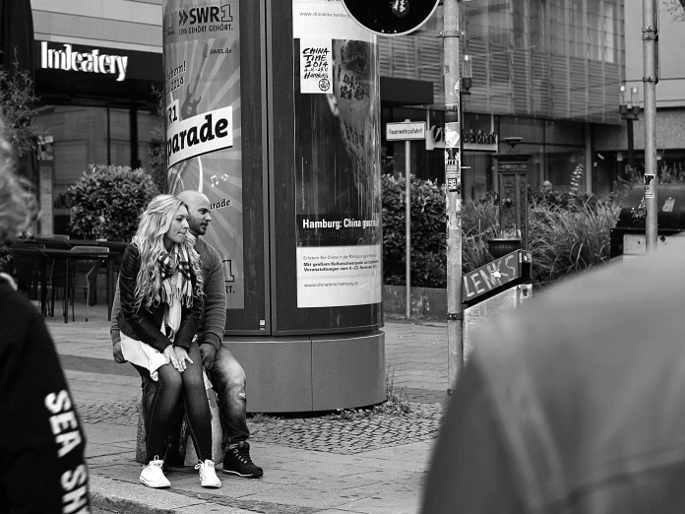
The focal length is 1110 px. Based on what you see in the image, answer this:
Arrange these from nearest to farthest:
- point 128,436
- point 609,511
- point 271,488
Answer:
1. point 609,511
2. point 271,488
3. point 128,436

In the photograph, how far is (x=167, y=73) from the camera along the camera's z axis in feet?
32.6

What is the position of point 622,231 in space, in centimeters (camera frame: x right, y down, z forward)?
(367, -33, 1458)

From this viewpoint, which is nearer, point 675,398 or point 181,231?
point 675,398

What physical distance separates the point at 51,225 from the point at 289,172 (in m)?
18.4

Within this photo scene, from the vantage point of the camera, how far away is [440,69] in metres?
34.6

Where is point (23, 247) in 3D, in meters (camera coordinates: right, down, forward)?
(-5.54, -0.16, 19.29)

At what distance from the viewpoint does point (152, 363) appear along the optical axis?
280 inches

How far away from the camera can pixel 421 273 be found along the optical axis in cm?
1904

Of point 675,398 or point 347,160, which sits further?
point 347,160

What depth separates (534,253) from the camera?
17.6 meters

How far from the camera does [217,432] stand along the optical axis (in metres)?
7.58

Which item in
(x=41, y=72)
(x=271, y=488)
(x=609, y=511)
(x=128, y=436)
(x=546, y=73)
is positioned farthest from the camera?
(x=546, y=73)

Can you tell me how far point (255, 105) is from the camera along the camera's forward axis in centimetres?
951

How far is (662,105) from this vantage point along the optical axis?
43.8m

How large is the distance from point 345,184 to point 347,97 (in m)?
0.76

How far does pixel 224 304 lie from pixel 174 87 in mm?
2933

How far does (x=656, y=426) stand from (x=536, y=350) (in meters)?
0.10

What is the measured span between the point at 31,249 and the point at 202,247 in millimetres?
11563

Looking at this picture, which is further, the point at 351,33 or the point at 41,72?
the point at 41,72

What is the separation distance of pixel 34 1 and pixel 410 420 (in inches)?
778

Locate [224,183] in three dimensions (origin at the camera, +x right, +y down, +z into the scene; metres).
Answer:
(-1.01, -0.63, 9.57)

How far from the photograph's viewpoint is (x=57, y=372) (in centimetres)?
218
